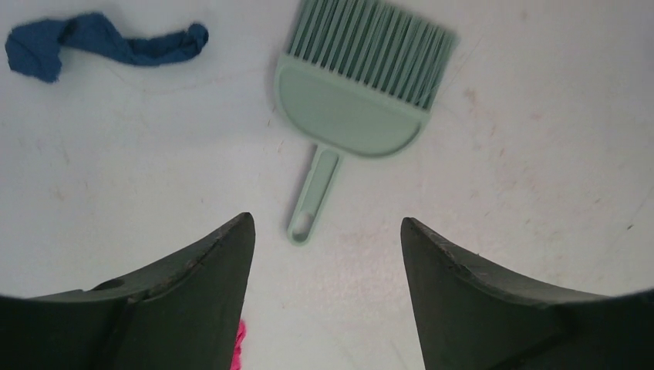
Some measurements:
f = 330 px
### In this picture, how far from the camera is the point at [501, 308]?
Looks like 62 millimetres.

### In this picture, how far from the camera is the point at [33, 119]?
Looks like 246 millimetres.

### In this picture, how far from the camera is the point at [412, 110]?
Looks like 252 millimetres.

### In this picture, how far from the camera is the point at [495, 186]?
Looks like 266 millimetres.

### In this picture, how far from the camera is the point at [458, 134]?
Looks like 260 millimetres.

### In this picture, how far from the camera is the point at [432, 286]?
Looks like 103 millimetres.

